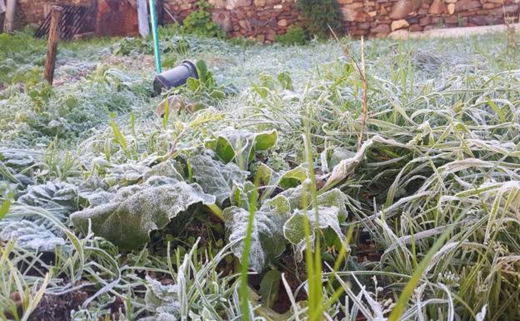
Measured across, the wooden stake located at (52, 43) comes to 0.06 m.
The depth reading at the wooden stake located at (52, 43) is 4.71 m.
